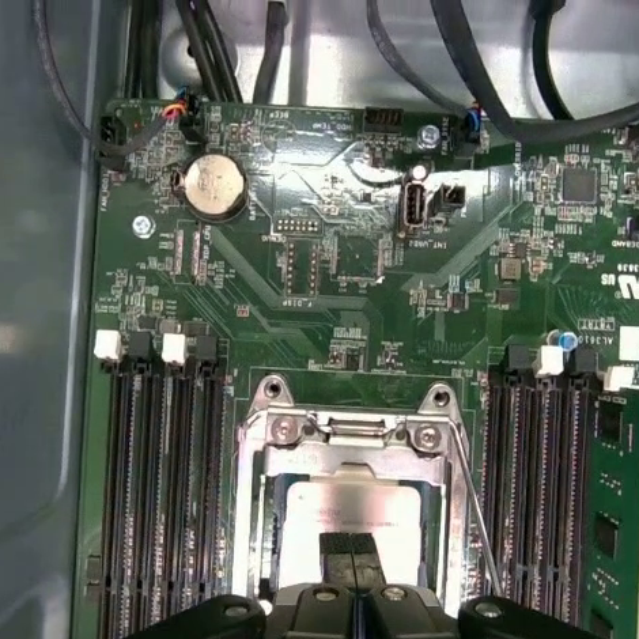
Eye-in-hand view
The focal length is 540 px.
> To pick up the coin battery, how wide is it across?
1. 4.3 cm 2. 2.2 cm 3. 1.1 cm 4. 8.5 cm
2
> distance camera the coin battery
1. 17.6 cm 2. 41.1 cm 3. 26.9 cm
1
